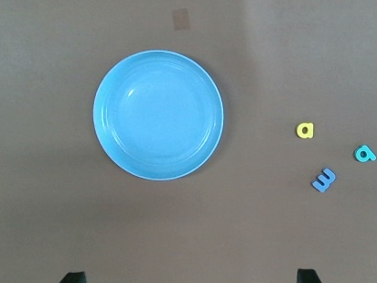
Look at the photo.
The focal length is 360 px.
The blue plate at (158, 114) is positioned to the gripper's left.
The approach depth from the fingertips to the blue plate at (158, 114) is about 40 cm.
